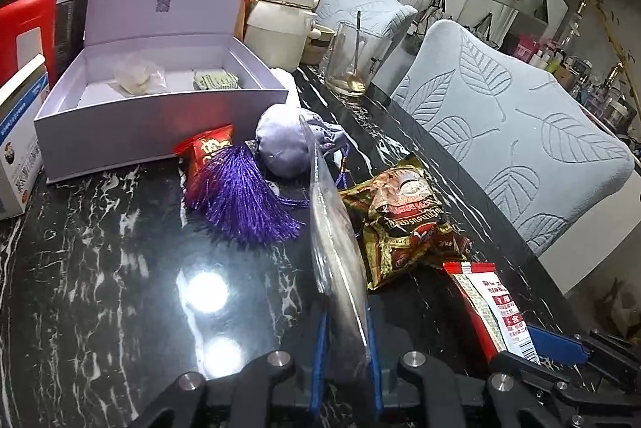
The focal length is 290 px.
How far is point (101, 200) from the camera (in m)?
0.15
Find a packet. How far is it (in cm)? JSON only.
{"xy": [406, 228], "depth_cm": 18.6}
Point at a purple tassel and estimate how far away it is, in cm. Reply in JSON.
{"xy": [230, 192], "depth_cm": 17.7}
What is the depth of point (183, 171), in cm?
20.3
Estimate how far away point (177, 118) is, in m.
0.19
